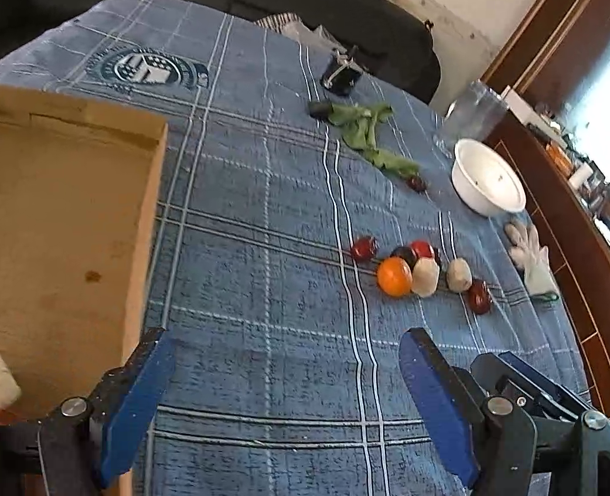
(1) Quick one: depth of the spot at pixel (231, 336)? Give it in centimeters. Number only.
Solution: 23
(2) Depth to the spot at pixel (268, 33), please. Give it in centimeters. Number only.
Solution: 61
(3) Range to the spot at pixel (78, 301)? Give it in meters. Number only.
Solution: 0.19
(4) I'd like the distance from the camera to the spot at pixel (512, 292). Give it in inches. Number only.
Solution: 17
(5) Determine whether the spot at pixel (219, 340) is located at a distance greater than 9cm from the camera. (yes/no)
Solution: Yes
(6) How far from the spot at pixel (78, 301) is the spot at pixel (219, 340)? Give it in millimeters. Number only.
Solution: 94
